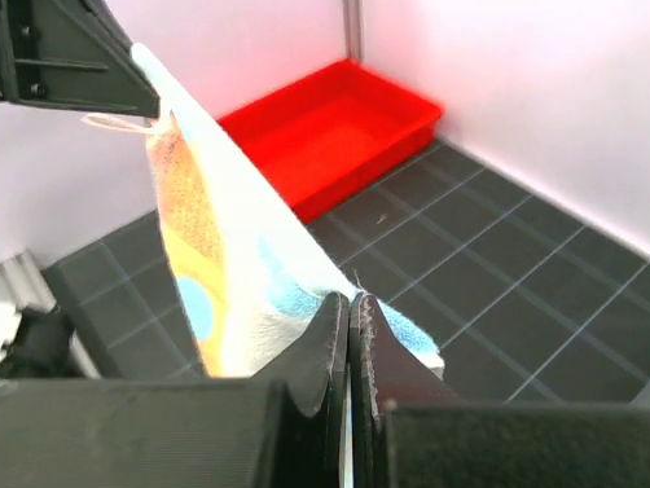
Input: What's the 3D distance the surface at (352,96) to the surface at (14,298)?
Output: 72.4 centimeters
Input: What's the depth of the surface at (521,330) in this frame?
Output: 67.5 centimeters
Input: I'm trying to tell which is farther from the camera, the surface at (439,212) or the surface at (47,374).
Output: The surface at (439,212)
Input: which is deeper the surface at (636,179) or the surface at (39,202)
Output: The surface at (39,202)
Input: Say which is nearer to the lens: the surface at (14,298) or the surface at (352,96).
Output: The surface at (14,298)
